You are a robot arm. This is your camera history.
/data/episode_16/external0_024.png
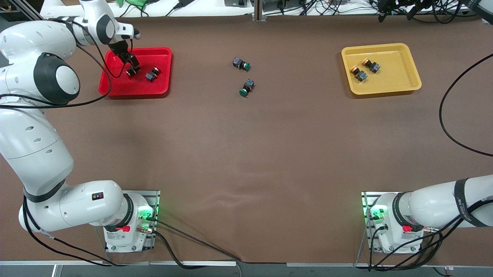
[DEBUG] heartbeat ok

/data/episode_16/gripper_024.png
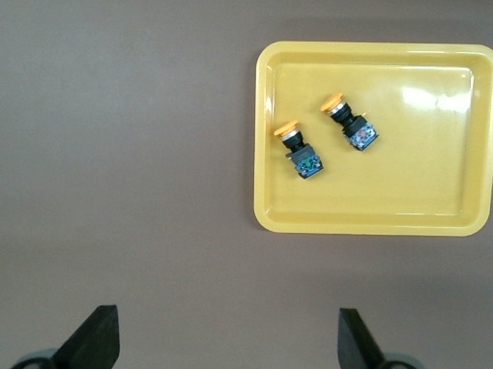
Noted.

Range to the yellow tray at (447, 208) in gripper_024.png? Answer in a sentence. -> I'd say 54.8 cm.
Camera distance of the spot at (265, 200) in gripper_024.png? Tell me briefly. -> 53.6 cm or so.
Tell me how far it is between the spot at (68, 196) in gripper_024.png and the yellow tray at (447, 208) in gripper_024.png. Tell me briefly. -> Just about 57.1 cm.
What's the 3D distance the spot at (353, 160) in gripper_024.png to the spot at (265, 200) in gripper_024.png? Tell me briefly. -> Best guess: 14.3 cm.
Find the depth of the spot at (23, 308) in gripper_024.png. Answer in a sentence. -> The camera is 59.7 cm from the spot at (23, 308) in gripper_024.png.
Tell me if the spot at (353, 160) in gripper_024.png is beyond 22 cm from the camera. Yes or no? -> yes
